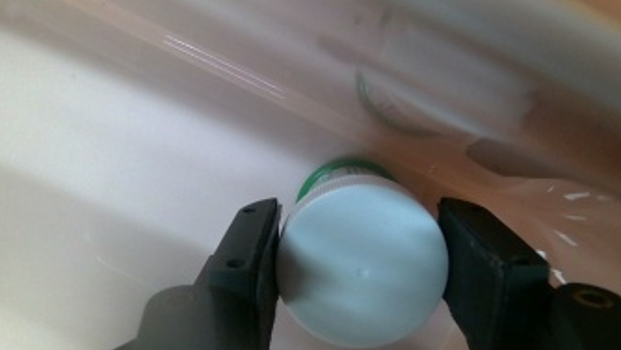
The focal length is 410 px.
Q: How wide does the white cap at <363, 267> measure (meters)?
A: Roughly 0.037 meters
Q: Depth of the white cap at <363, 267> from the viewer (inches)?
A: Roughly 3.4 inches
